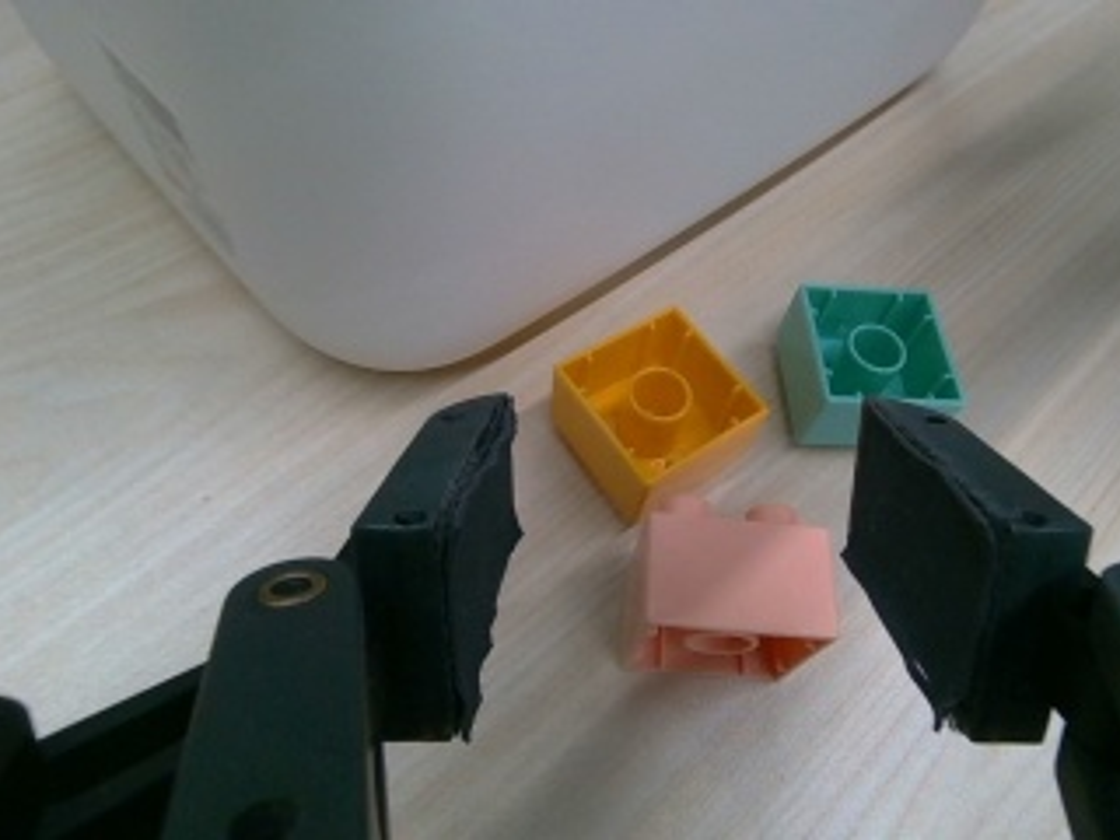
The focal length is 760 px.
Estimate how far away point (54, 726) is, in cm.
12.8
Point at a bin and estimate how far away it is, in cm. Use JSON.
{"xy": [495, 159], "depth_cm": 12.4}
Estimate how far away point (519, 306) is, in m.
0.162
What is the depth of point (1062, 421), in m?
0.190
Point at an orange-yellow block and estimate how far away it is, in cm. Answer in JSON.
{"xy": [659, 407], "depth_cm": 15.8}
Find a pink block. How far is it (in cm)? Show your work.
Location: (733, 586)
Opposite edges: (639, 580), (835, 594)
Span in the image = sqrt((835 - 639)^2 + (594 - 580)^2) = 196 px
True span ≈ 3.3 cm
Distance from the camera = focal length * true span / span in the image = 760 * 3.3 / 196 = 12.8 cm
